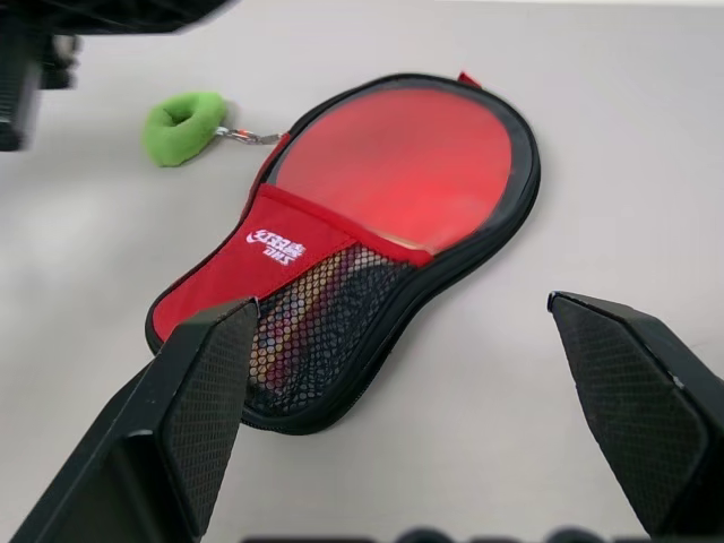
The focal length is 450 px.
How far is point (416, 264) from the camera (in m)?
0.240
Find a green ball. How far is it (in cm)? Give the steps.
Pixel: (184, 125)
Opposite edges: (146, 148), (224, 102)
Apparent size = sqrt((224 - 146)**2 + (148 - 102)**2) = 91 px
Real size ~ 7.1 cm
Depth = focal length * real size / apparent size = 450 * 7.1 / 91 = 35.1 cm
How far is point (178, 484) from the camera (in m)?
0.062
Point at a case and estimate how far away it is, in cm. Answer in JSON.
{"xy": [372, 215], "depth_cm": 26.3}
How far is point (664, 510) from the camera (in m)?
0.065
